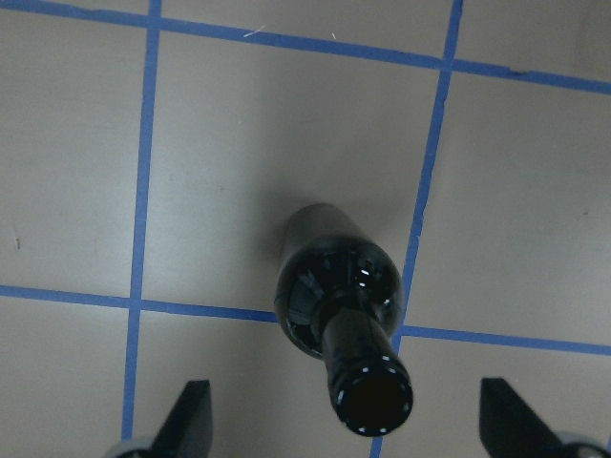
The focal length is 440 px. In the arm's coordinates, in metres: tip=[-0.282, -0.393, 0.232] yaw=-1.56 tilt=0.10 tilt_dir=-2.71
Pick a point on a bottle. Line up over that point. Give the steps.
Bottle: at (340, 304)
Going straight down, the gripper lands at: (342, 388)
Error right in the image ~ 0.005 m
Error up in the image ~ 0.012 m
Image right, in the arm's axes = (cos(yaw), sin(yaw)) = (cos(-1.56), sin(-1.56)) = (0.011, -1.000)
Image up, in the arm's axes = (-sin(yaw), cos(yaw)) = (1.000, 0.011)
Move = error right * image right + error up * image up = 0.005 * (0.011, -1.000) + 0.012 * (1.000, 0.011) = (0.012, -0.005) m
Goal = tip + move = (-0.282, -0.393) + (0.012, -0.005) = (-0.270, -0.398) m
Length of the move = sqrt(0.012**2 + (-0.005)**2) = 0.013 m
Lined up before the move (within 0.02 m)? 0.013 < 0.02, so yes
